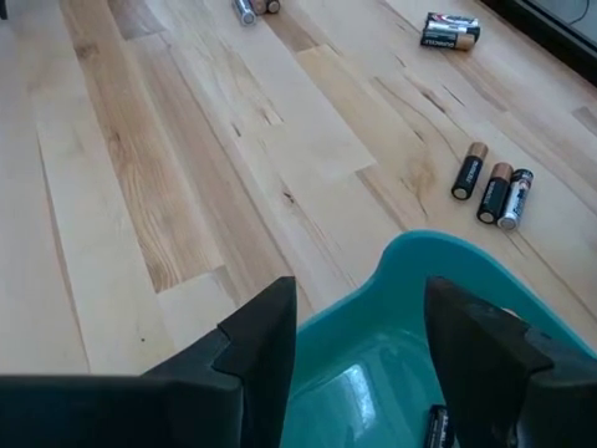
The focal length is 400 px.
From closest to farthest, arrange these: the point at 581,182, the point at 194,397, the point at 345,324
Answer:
the point at 194,397 < the point at 345,324 < the point at 581,182

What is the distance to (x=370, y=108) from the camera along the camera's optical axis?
0.329 m

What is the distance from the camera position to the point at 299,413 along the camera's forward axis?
0.657 feet

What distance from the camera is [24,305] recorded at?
0.239 m

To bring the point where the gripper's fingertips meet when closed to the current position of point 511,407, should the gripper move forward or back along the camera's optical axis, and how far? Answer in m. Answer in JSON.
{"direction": "back", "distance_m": 0.046}

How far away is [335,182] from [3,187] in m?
0.230

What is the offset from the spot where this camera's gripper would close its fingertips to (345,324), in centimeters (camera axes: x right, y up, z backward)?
(0.7, -3.0, -9.0)

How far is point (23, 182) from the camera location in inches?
11.42

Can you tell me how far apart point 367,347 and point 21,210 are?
242 millimetres

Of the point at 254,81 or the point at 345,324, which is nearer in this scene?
the point at 345,324

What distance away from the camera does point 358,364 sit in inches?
8.41

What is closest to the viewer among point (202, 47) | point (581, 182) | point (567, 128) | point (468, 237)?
point (468, 237)

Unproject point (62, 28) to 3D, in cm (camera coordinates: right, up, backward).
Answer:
(-22.5, 18.7, -39.5)

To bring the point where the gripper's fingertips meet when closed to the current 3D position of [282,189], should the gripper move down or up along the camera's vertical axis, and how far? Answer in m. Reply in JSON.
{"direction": "up", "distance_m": 0.043}

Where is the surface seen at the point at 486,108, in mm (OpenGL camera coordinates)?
(158, 96, -328)

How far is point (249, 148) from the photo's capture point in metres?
0.306

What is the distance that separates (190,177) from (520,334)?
256mm

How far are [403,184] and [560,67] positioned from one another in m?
0.217

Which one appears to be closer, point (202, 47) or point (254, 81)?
point (254, 81)

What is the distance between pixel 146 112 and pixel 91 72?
7.6 centimetres

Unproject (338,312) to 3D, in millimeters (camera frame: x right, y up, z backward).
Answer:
(19, -42, -189)

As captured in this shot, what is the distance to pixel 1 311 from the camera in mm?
237

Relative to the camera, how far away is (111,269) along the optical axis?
25.1 cm

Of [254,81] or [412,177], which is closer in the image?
[412,177]

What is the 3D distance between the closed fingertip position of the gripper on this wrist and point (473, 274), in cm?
8.3

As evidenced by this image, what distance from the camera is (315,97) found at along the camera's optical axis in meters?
0.338

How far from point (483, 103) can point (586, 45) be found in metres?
0.123
